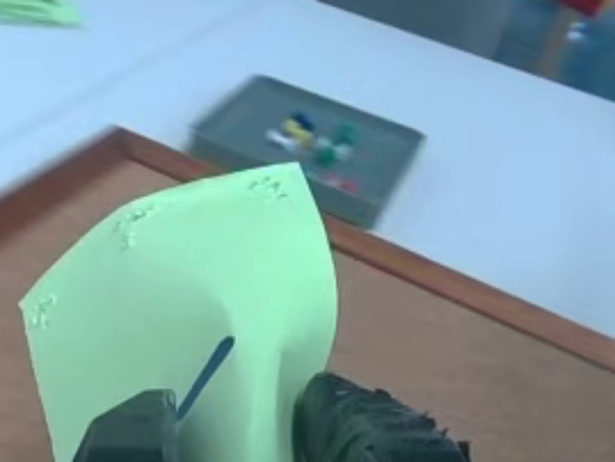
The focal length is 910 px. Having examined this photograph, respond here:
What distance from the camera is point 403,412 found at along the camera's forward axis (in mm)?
85

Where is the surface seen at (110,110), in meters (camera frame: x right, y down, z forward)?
(-0.093, -0.057, 0.428)

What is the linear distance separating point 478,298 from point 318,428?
0.258m

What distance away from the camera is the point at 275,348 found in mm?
99

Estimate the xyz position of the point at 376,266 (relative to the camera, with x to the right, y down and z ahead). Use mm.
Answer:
(24, 14, 342)

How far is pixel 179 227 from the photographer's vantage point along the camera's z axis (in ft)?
0.376

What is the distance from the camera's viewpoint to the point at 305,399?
9.3 centimetres

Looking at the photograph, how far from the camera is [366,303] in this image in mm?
319

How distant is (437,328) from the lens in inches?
12.53

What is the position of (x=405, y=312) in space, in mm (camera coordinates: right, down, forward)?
(33, 29, 321)

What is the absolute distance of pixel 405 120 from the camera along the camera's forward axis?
51.1cm

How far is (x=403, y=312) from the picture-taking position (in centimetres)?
32.1

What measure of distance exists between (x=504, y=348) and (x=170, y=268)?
0.743 ft

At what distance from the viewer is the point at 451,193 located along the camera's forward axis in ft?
1.462
